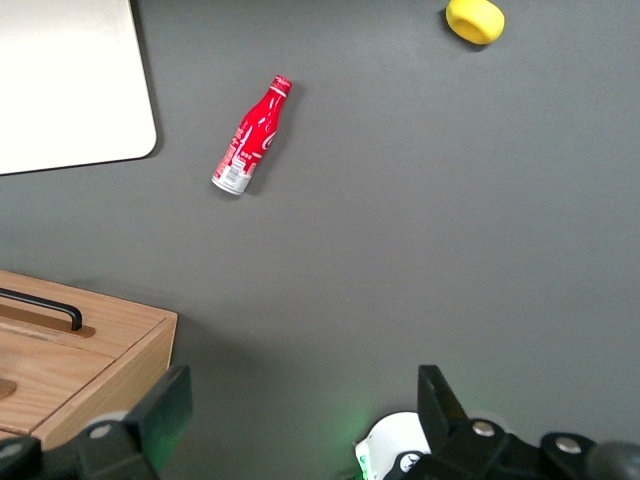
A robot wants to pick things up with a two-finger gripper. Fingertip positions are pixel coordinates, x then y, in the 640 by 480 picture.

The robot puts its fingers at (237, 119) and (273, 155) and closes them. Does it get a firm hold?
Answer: Yes

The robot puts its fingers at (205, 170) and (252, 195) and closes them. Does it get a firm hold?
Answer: No

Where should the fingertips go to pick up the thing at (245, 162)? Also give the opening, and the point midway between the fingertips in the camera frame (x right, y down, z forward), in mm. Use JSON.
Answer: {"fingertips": [[236, 123], [276, 146]], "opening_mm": 71, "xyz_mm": [-105, -162, 593]}

